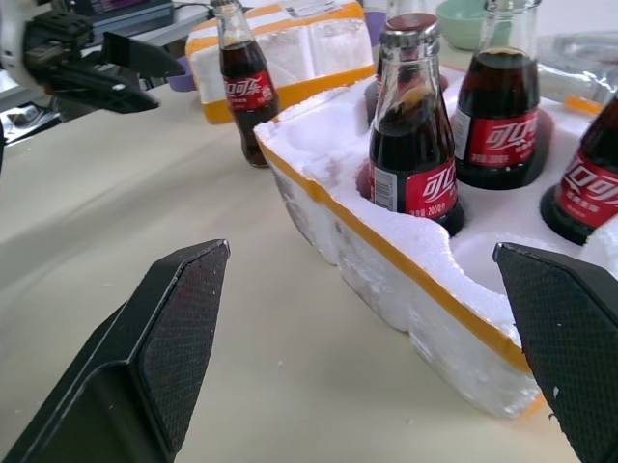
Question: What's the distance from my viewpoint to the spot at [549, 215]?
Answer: about 0.229 metres

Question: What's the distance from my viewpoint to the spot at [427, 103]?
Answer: about 0.188 metres

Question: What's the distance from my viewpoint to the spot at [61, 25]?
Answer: about 0.301 metres

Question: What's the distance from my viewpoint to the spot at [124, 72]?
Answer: about 0.357 metres

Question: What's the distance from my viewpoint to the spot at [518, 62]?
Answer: about 0.217 metres

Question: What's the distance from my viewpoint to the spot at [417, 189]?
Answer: about 0.211 metres

